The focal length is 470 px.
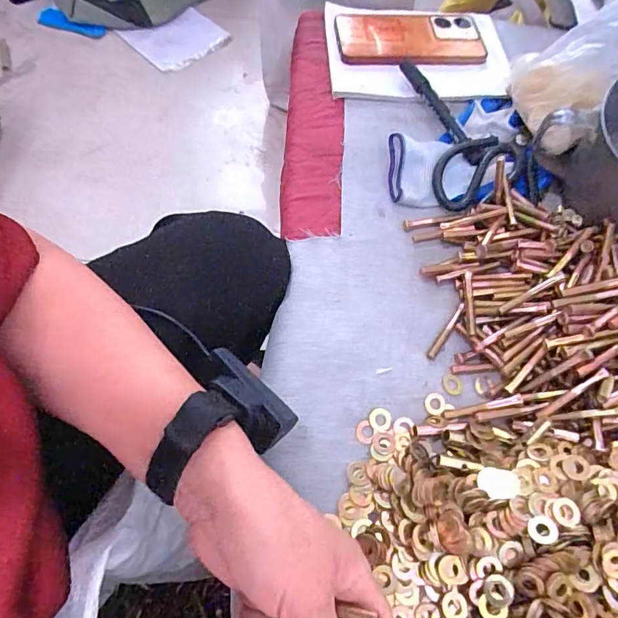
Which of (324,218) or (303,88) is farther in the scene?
(303,88)

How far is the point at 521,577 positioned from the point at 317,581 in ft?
0.479

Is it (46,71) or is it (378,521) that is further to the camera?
(46,71)

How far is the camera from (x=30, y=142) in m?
0.916

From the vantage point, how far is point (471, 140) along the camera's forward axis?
0.451 meters

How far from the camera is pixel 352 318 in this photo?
37.9 cm

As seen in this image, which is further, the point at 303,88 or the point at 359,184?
the point at 303,88

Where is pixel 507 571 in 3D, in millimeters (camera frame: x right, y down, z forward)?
(125, 165, 298)

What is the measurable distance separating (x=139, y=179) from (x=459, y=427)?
2.676ft

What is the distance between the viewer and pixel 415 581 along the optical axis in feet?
0.999

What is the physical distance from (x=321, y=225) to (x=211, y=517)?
0.835ft

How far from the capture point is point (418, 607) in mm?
301

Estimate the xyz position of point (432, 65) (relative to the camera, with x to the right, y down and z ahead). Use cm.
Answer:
(13.0, -25.7, 48.9)

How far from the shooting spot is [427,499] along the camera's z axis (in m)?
0.318

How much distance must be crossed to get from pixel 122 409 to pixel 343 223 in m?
0.243

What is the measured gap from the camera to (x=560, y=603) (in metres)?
0.284

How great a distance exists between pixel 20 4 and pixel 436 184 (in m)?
1.040

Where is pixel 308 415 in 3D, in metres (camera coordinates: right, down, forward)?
(-0.001, 0.077, 0.345)

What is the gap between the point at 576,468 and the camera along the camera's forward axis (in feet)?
1.025

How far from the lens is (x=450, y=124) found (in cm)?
46.3

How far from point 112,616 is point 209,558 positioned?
405 millimetres

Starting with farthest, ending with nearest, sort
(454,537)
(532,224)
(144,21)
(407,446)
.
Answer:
(144,21), (532,224), (407,446), (454,537)

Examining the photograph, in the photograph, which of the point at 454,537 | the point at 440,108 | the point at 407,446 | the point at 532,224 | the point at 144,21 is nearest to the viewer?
the point at 454,537
